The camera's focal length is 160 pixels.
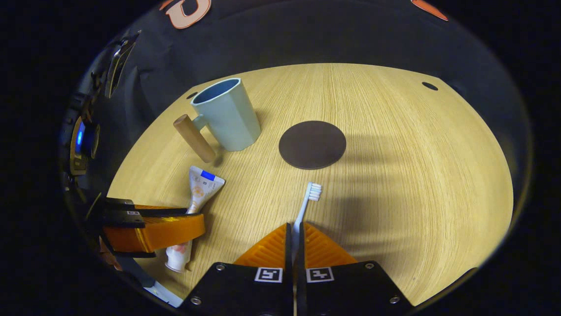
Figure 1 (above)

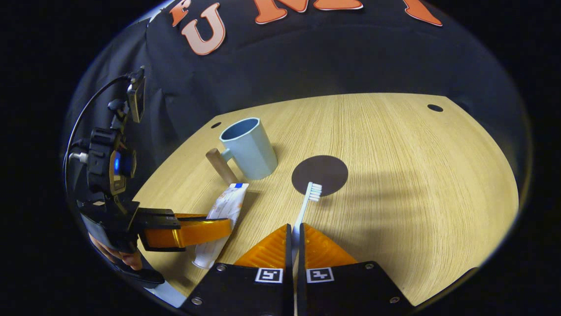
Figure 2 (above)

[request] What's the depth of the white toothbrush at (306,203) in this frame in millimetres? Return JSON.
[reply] {"result_mm": 151}
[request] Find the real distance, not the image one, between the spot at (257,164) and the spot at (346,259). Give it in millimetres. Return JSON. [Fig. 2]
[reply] {"result_mm": 205}
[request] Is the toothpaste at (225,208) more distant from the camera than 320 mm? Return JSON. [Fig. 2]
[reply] {"result": false}
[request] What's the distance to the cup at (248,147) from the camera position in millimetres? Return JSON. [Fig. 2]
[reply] {"result_mm": 232}
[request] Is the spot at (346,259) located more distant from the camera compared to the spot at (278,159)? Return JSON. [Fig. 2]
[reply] {"result": false}
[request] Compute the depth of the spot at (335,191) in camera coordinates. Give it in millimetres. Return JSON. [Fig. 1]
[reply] {"result_mm": 151}
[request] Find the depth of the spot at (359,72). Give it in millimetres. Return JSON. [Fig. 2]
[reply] {"result_mm": 393}
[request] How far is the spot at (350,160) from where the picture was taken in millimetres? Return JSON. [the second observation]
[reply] {"result_mm": 236}
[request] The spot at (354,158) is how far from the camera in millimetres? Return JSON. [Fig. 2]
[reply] {"result_mm": 235}
